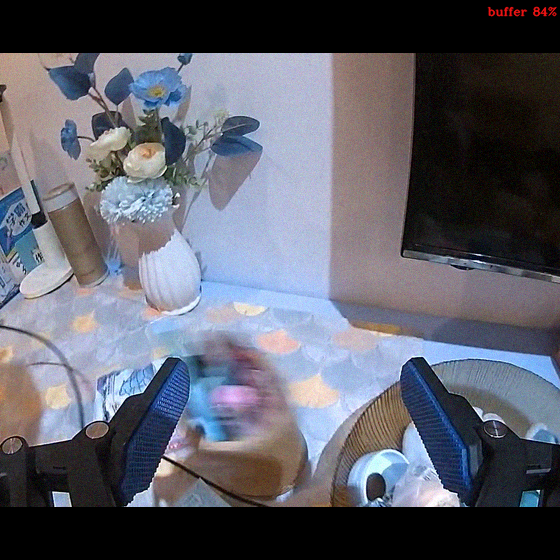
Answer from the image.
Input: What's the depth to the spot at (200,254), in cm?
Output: 53.7
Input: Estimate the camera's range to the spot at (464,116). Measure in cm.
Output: 20.1
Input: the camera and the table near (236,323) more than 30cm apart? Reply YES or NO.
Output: YES.
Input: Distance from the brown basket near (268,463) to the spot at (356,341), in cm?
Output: 19.8
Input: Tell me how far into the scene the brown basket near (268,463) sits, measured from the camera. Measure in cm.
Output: 29.3
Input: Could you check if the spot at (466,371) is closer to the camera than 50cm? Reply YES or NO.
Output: YES.
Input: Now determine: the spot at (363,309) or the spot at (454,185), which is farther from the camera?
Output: spot at (363,309)
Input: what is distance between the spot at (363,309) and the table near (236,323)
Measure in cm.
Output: 18.5
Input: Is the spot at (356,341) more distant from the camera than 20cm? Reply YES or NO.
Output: YES.
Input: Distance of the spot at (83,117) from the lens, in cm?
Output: 44.0
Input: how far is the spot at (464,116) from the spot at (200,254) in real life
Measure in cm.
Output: 44.2
